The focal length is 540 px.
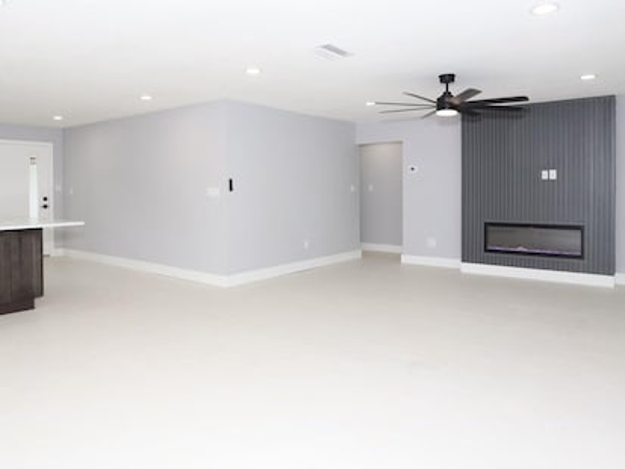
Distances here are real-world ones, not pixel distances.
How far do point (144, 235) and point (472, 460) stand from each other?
626 cm

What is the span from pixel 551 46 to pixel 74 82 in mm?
4489

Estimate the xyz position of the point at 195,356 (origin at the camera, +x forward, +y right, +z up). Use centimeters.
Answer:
(385, -84, -87)

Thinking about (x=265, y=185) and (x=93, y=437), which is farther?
(x=265, y=185)

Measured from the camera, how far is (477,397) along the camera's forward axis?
3.15 m

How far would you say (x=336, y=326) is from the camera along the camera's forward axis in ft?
15.6

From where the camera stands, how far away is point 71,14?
3466 mm

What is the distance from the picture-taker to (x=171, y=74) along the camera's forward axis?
5.22 meters

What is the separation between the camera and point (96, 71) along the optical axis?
5049mm

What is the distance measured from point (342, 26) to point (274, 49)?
0.75m

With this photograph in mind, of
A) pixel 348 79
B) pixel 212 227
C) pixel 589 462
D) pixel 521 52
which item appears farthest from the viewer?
pixel 212 227

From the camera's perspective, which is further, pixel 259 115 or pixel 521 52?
pixel 259 115

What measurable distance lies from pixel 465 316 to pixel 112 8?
3.86 m

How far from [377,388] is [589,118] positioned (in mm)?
5144

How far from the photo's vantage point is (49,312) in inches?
204

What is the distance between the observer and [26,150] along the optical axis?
8.96 m

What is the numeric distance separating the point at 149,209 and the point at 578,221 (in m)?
5.70

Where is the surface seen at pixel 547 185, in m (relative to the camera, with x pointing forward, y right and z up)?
(7.11, 3.01, 0.63)

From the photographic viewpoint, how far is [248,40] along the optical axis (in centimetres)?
410

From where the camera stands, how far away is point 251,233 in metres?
7.05

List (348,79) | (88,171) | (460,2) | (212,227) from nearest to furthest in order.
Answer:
(460,2)
(348,79)
(212,227)
(88,171)

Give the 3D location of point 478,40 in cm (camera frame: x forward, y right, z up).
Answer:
(420, 127, 149)

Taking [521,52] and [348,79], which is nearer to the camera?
[521,52]
